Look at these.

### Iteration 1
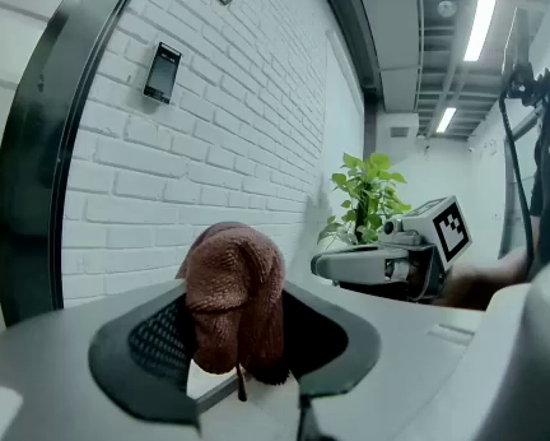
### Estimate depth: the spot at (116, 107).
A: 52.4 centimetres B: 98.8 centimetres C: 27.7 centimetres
C

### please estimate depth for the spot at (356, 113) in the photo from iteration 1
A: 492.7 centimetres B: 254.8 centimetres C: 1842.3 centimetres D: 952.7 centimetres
B


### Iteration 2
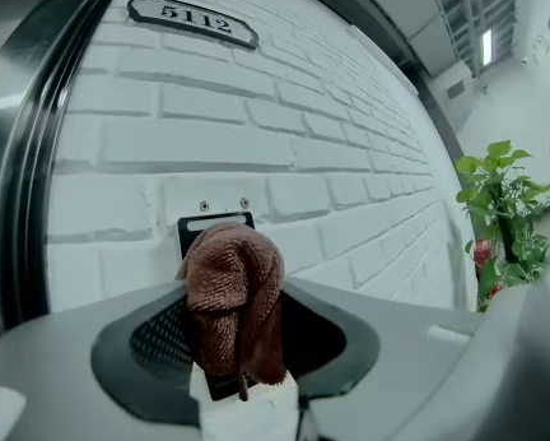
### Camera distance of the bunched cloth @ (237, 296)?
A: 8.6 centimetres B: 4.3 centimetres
A

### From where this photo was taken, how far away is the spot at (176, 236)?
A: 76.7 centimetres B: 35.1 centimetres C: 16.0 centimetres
C

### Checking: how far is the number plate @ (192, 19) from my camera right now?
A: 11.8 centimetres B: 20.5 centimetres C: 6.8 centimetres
B

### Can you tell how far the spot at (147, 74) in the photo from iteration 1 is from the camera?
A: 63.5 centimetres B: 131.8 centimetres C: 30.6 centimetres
C


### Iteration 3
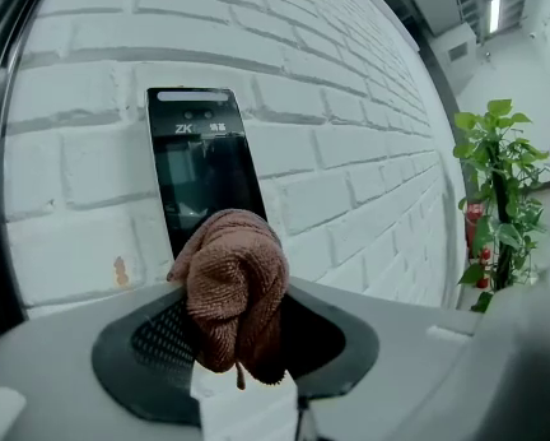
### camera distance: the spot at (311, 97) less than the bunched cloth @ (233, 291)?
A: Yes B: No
B

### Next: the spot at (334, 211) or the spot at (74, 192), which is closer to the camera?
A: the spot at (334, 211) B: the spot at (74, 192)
B

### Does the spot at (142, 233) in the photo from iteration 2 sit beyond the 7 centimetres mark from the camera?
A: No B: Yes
B

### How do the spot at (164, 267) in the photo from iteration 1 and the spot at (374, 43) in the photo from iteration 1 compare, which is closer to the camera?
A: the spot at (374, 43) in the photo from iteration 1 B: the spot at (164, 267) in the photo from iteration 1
B

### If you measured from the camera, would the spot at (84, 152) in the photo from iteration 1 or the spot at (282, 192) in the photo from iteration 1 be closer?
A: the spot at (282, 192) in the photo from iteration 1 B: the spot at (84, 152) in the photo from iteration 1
B

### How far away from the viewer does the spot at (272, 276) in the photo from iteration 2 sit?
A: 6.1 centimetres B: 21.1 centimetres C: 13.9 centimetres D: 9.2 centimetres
D

